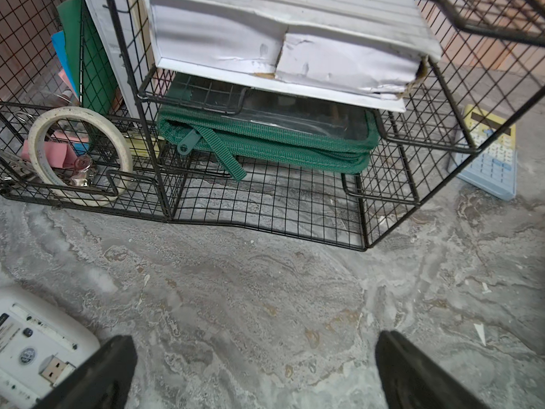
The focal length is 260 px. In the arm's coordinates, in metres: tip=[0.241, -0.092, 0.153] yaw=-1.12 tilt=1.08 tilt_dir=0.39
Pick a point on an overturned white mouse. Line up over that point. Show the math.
Overturned white mouse: pixel (18, 343)
Going straight down, the gripper lands at: (238, 366)
Offset right in the image ~ -0.160 m
Offset up in the image ~ 0.011 m
Image right, in the arm's axes = (cos(yaw), sin(yaw)) = (cos(-1.12), sin(-1.12)) = (0.436, -0.900)
Image up, in the arm's axes = (-sin(yaw), cos(yaw)) = (0.900, 0.436)
Move = offset right * image right + offset up * image up = -0.160 * (0.436, -0.900) + 0.011 * (0.900, 0.436) = (-0.060, 0.149) m
Target = tip + move = (0.241, -0.092) + (-0.060, 0.149) = (0.181, 0.057) m
Length of the move = sqrt((-0.060)**2 + 0.149**2) = 0.161 m
Lined up before moving (within 0.02 m)? 0.161 >= 0.02, so no
